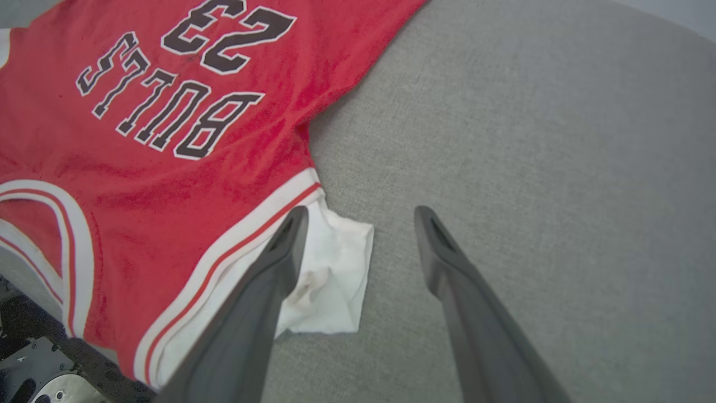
The distance from the camera to the surface at (158, 262) is 16.9 centimetres.
The distance from the camera to the surface at (658, 166) is 18.9 centimetres.
The distance from the camera to the surface at (192, 232) is 17.3 centimetres.
The distance from the camera to the surface at (320, 154) is 18.7 centimetres.
The distance from the camera to the surface at (80, 117) is 20.7 centimetres.
